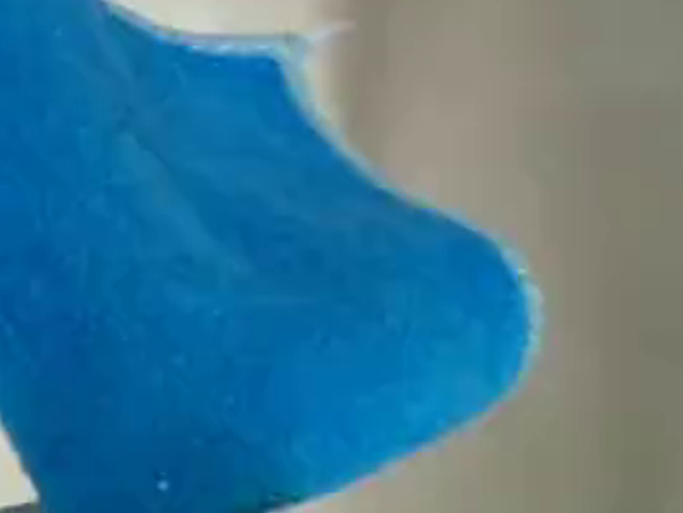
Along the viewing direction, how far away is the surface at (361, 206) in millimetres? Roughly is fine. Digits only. 217
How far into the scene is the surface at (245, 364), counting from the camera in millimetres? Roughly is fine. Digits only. 180
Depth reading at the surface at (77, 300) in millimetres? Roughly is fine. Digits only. 170
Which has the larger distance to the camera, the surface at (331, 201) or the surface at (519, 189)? surface at (519, 189)
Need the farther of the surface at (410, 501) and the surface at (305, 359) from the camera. surface at (410, 501)
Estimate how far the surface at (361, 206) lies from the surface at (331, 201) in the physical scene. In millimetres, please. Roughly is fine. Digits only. 7
